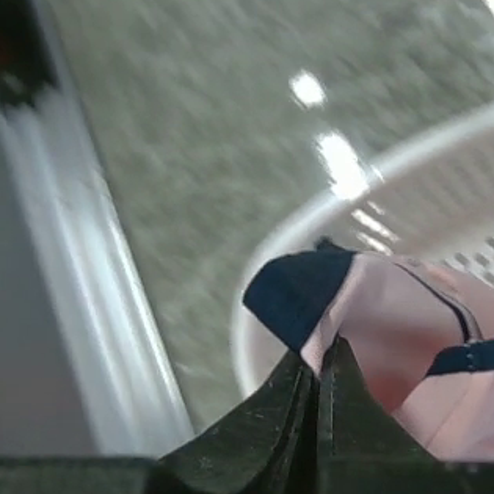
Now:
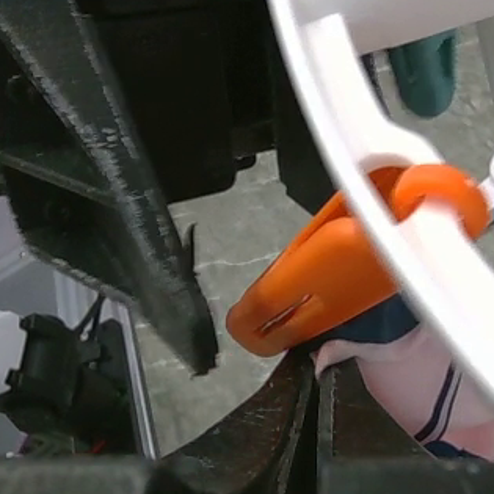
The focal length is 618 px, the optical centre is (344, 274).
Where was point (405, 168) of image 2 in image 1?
moved
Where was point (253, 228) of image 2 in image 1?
out of view
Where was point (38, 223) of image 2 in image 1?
moved
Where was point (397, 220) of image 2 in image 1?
moved
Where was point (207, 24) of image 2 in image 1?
out of view
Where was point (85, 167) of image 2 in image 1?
out of view
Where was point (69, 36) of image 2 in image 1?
out of view
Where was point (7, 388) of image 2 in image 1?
out of view
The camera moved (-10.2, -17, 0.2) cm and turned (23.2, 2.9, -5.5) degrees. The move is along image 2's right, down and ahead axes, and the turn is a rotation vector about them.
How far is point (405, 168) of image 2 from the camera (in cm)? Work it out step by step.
In image 1: it moved, so can't triangulate
Depth by eye ≈ 10.7 cm
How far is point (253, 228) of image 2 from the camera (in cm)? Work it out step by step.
In image 1: out of view, so can't triangulate
Depth by eye ≈ 67.3 cm
